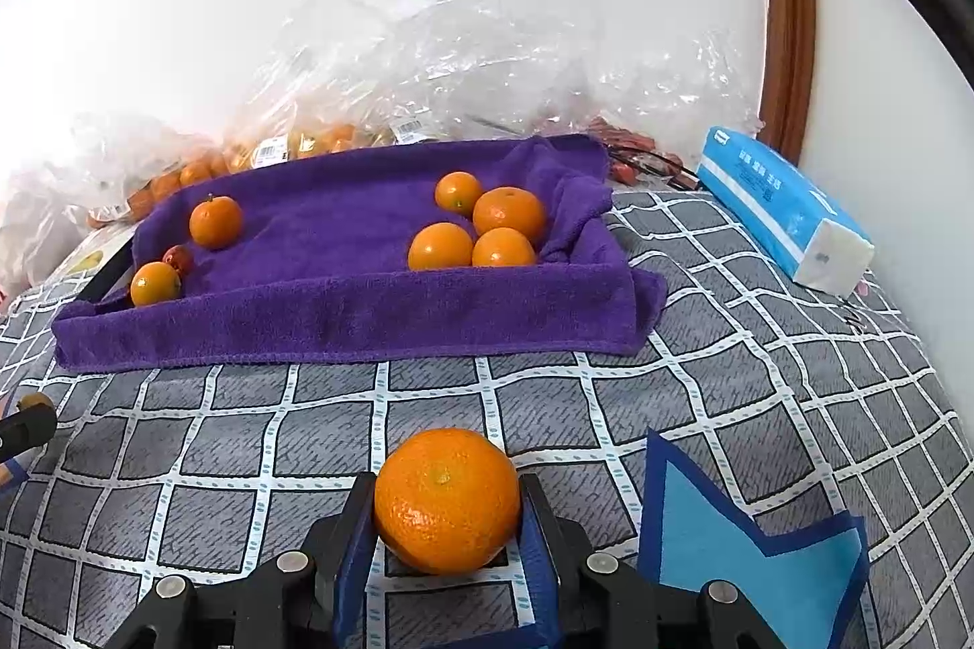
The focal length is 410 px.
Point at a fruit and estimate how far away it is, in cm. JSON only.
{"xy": [501, 208], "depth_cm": 21.2}
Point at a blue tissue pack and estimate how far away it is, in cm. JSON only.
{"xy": [736, 156], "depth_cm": 23.1}
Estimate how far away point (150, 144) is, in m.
0.32
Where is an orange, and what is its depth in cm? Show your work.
Pixel: (445, 498)
Edge pixels: (374, 501), (519, 501)
Span in pixels = 519 - 374 = 145 px
Actual span ≈ 3.7 cm
Distance = focal length * actual span / span in pixels = 410 * 3.7 / 145 = 10.5 cm
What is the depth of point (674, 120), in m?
0.33
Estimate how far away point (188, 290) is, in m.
0.22
